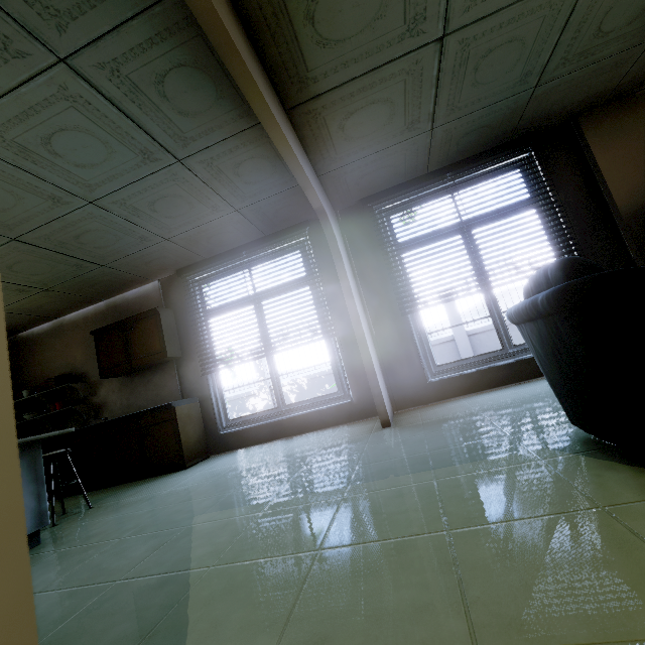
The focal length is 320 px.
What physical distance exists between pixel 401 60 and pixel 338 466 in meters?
3.11

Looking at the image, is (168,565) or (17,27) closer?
(168,565)

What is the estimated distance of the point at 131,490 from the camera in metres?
3.65

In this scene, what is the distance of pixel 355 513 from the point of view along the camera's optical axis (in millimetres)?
1520

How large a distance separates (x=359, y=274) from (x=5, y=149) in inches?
137

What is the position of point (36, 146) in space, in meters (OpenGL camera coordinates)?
(-2.10, 1.29, -2.37)

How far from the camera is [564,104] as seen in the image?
352 centimetres

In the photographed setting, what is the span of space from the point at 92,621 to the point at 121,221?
3.40 meters

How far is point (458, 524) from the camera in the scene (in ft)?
3.92

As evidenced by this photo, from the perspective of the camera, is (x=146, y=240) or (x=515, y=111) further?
(x=146, y=240)

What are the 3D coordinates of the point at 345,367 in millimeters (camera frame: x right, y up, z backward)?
(298, -589, -4238)

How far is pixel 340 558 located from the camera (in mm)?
1181

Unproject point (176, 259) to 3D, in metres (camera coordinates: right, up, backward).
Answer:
(-2.08, 0.90, -4.62)

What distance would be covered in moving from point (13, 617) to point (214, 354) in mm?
4735

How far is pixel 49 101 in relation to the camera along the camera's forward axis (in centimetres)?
208

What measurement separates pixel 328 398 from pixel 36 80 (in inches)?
152

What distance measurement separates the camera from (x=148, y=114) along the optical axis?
2352 millimetres

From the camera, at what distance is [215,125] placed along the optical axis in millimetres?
2596

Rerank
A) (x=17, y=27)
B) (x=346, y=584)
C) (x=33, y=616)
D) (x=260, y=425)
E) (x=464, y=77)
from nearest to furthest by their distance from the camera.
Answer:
(x=33, y=616), (x=346, y=584), (x=17, y=27), (x=464, y=77), (x=260, y=425)

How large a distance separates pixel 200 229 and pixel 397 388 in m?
3.17

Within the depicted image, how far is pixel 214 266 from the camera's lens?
4852mm

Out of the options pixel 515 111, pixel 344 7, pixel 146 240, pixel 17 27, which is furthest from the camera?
pixel 146 240
